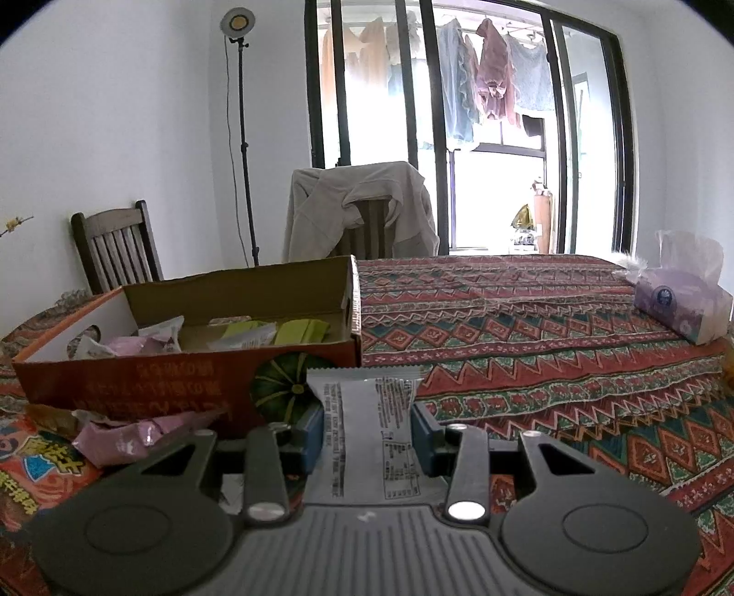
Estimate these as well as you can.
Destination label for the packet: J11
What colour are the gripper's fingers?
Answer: The gripper's fingers are dark grey or black.
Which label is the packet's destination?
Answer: J11
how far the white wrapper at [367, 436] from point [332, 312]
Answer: Approx. 30.0 cm
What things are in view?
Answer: Open box, wrapped packets, tissues, patterned tablecloth, chairs, lamp, hanging laundry
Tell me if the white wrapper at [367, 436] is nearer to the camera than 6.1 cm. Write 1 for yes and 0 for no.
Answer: 0
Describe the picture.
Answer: A gripper holds a packet over a table with a patterned cloth, an open box and tissues, with chairs and hanging laundry behind.
